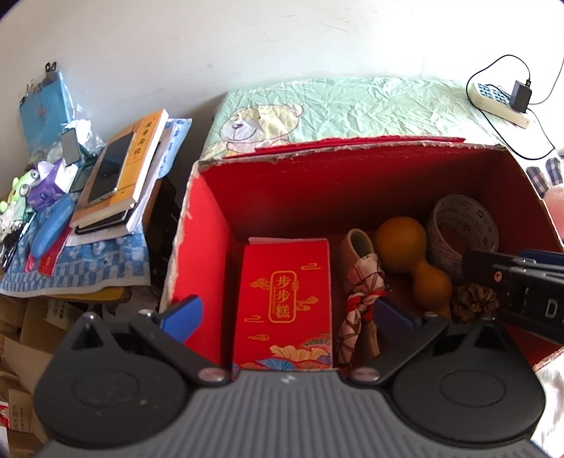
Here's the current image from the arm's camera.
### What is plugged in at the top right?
It is a black power adapter plugged into a white power strip.

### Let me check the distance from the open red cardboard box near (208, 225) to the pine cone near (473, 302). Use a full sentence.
Measured point to point, the open red cardboard box near (208, 225) and the pine cone near (473, 302) are 250 mm apart.

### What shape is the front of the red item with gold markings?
Rectangular.

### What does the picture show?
A black robotic gripper is in front of an open red box holding a smaller red box, a gourd, a roll of tape and other items, with a cluttered stand to the left.

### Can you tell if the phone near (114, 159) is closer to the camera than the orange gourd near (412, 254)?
no

